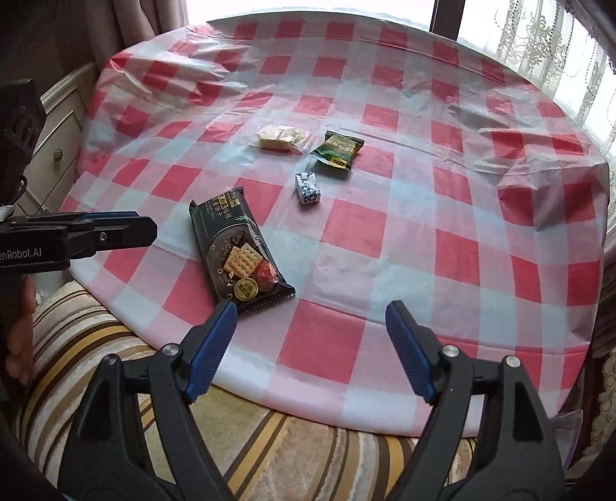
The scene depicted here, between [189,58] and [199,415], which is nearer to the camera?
[199,415]

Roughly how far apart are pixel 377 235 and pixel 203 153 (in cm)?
24.7

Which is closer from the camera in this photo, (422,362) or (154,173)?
(422,362)

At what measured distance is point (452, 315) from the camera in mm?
176

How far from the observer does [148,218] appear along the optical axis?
0.396 feet

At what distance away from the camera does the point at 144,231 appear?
0.119m

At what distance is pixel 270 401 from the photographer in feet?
0.454

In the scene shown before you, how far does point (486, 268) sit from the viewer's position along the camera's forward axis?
0.200 m

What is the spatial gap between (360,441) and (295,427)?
45 mm

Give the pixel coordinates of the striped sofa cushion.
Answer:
[270,443]

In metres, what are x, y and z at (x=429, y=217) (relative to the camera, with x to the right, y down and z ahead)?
(0.127, -0.024, 0.233)

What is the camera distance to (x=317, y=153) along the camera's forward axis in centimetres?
26.0

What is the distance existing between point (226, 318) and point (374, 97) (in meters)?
0.395

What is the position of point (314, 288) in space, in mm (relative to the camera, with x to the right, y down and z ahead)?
(2, 40, 189)

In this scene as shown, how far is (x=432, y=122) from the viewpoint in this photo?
0.317 meters

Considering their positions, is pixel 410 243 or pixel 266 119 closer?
pixel 410 243

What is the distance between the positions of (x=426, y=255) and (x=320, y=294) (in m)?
0.109

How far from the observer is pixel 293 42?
37.0 centimetres

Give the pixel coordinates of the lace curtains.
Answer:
[547, 42]
